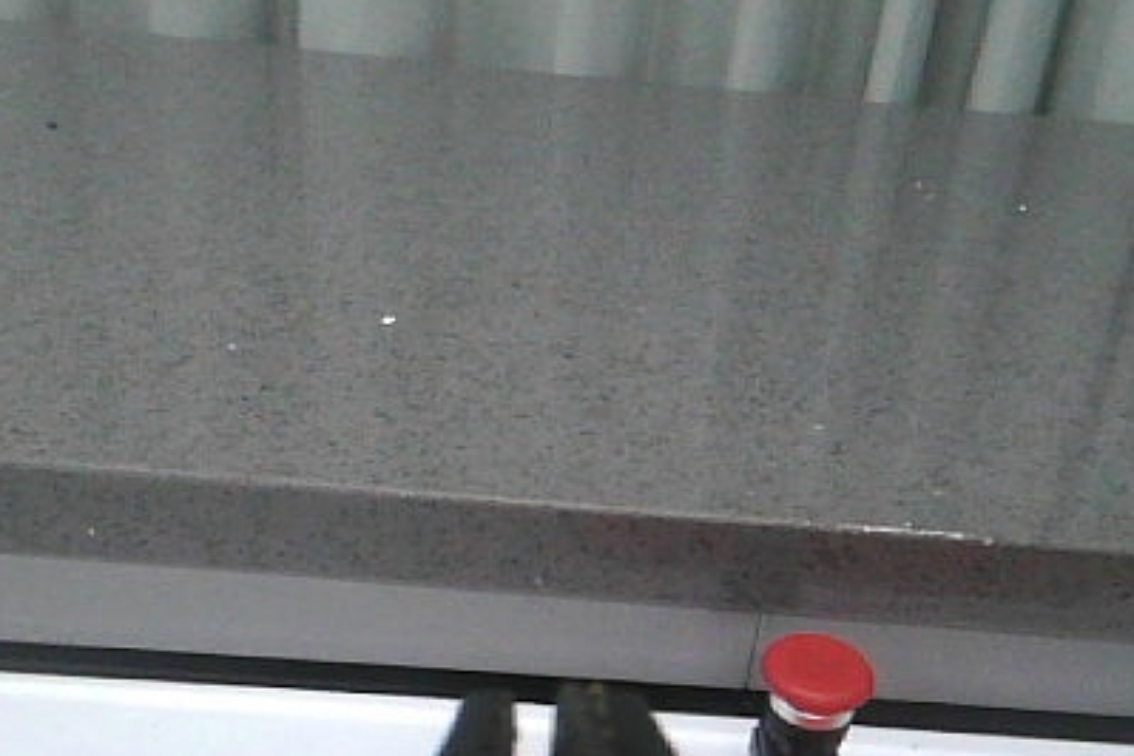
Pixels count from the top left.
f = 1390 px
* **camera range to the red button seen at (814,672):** 478 mm
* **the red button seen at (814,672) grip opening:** 38 mm
